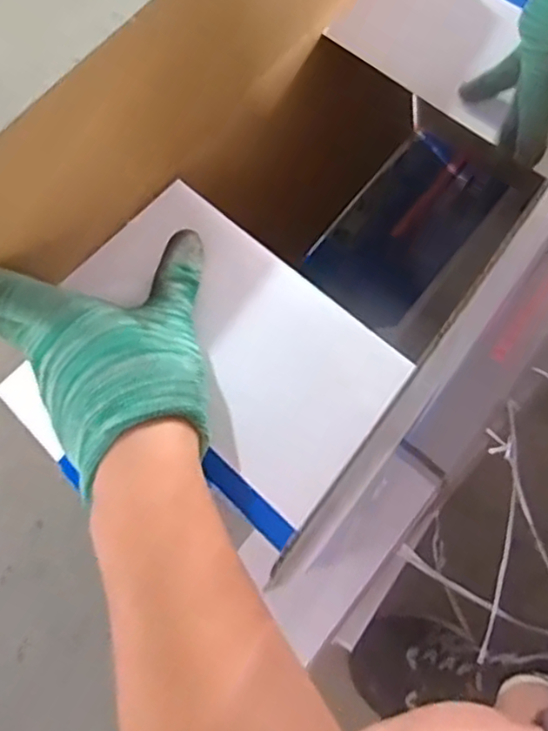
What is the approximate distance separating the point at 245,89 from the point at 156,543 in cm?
30.5

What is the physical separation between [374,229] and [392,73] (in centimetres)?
26.8

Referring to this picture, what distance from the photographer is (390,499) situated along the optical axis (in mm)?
623

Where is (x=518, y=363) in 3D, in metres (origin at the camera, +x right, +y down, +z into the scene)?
(0.256, -0.004, 0.656)

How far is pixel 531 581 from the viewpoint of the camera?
764mm

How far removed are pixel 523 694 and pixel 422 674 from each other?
0.123 meters

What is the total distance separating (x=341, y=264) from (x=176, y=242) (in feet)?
1.081

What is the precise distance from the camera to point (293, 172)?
24.15 inches

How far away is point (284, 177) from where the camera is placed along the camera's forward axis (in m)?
0.613

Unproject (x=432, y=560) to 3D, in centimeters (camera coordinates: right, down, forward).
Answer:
(18.8, 21.1, 78.9)

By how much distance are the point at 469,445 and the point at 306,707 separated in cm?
38.2

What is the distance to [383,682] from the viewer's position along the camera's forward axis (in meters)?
0.750

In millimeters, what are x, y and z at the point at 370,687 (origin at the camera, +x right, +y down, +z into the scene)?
(112, 319, 765)

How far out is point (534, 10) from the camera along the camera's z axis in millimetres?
296

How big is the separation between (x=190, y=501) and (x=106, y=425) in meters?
0.054

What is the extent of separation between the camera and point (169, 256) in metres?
0.399

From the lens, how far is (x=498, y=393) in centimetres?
65.4

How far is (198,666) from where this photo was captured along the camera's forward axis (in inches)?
11.91
